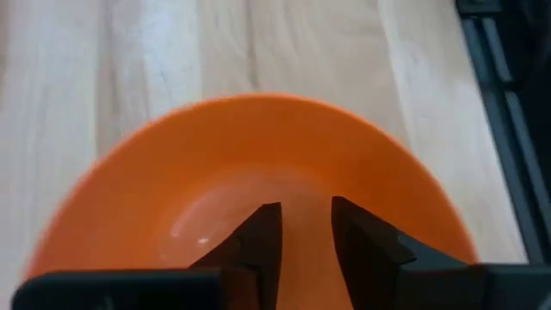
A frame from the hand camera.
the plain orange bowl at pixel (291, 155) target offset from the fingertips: 0.2 in to the left, 0.6 in up and 0.8 in forward
